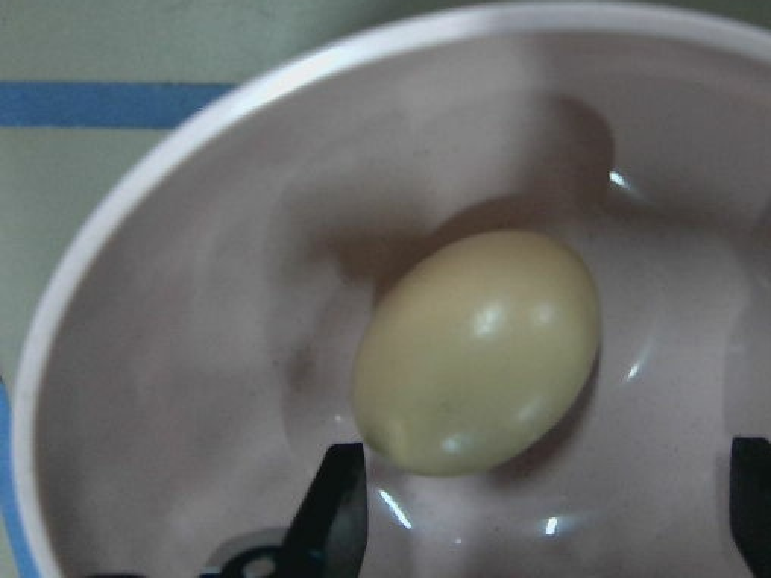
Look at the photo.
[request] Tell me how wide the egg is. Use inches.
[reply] Around 2.1 inches
